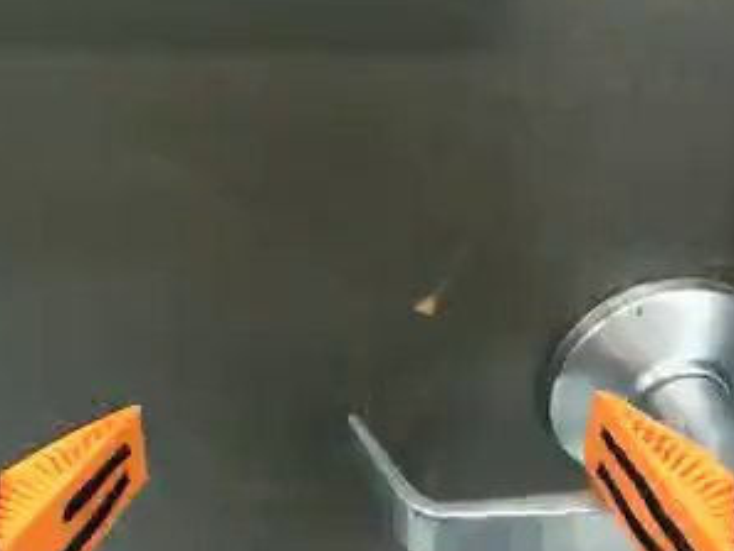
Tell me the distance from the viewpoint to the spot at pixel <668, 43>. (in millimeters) Estimated at 185 mm.
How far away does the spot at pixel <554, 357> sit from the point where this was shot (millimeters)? Roughly 224 mm from the viewpoint.
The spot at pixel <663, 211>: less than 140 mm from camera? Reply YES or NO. NO.
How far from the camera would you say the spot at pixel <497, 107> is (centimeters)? It's about 19.1 cm away.
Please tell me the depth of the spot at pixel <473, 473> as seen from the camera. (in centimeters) Roughly 24.6 cm from the viewpoint.
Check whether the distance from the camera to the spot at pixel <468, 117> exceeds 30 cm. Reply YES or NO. NO.
